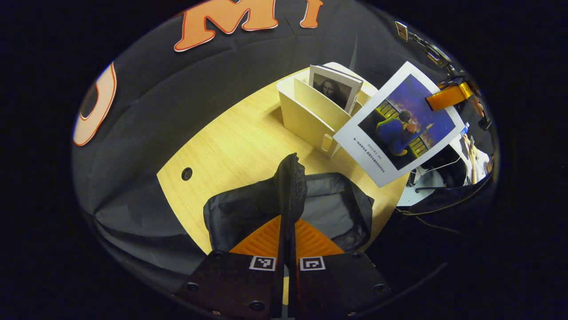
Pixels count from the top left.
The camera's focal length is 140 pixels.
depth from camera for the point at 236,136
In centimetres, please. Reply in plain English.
The picture puts the point at 236,136 at a depth of 52.1 centimetres.

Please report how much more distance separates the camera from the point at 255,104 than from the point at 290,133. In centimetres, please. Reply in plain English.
Relative to the point at 290,133, the point at 255,104 is further back by 8.3 centimetres.

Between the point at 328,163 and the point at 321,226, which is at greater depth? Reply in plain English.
Ranking the point at 328,163 and the point at 321,226 by depth, the farther comes out as the point at 328,163.

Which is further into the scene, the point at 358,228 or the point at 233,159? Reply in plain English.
Of the point at 358,228 and the point at 233,159, the more distant from the viewpoint is the point at 233,159.

